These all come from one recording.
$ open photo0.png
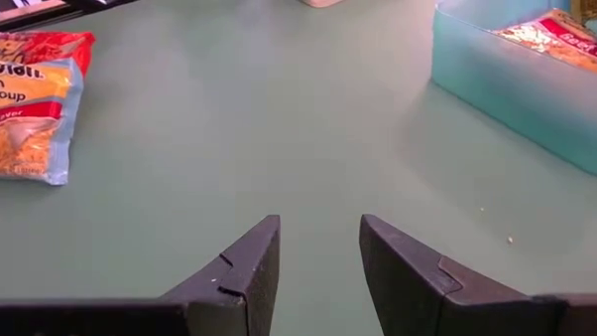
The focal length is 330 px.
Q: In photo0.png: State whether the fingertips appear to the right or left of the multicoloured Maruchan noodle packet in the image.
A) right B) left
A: A) right
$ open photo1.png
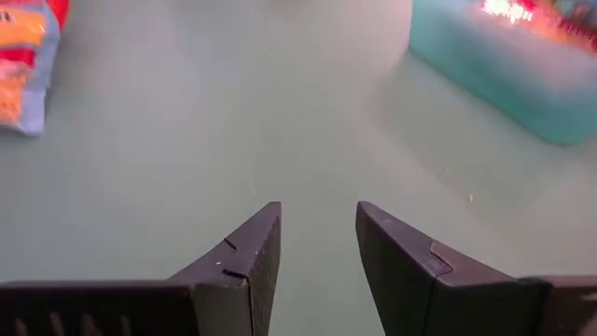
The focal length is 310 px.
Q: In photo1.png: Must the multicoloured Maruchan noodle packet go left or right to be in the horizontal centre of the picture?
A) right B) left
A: A) right
